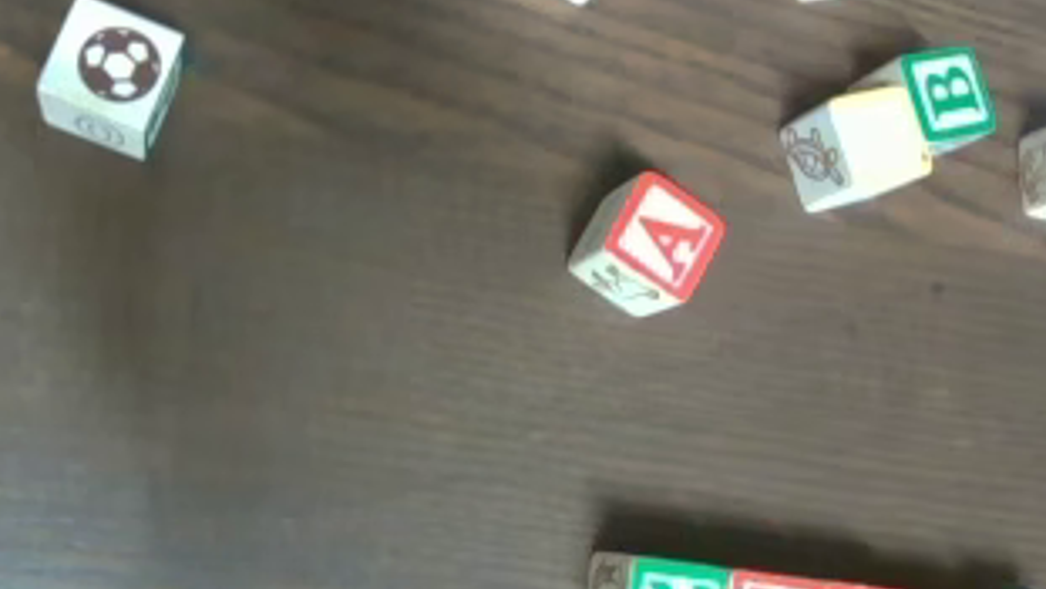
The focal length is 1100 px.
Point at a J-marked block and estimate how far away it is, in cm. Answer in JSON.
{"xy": [109, 82], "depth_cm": 28.8}
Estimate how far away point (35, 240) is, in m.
0.31
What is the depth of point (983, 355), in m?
0.37
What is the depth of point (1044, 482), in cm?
36.7
